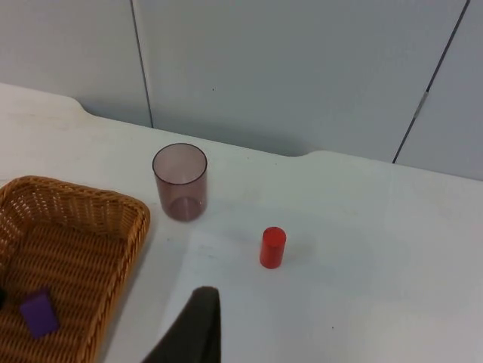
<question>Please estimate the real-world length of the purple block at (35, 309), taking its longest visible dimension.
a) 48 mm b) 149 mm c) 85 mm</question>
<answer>a</answer>
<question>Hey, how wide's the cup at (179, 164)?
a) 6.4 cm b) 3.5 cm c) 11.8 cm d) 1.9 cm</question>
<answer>a</answer>
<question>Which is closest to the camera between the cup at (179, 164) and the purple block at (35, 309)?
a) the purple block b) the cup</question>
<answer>a</answer>
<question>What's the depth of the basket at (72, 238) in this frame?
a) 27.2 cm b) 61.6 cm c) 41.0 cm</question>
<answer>b</answer>
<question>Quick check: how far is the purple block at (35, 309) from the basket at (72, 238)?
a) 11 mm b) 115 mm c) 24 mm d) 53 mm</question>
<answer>b</answer>
